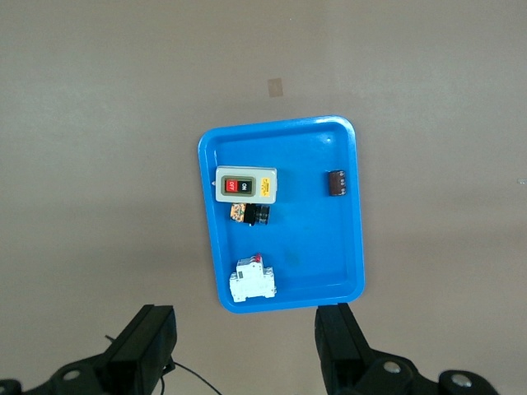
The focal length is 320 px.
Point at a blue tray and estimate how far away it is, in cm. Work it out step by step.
Pixel: (310, 242)
Opposite edges: (274, 121), (294, 307)
Span in the image = √((294 - 274)² + (307 - 121)²) = 187 px
Physical span ≈ 32.9 cm
Depth = focal length · physical span / span in the image = 320 · 32.9 / 187 = 56.3 cm
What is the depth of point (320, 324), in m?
0.160
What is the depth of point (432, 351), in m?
0.624
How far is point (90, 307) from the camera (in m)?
0.610
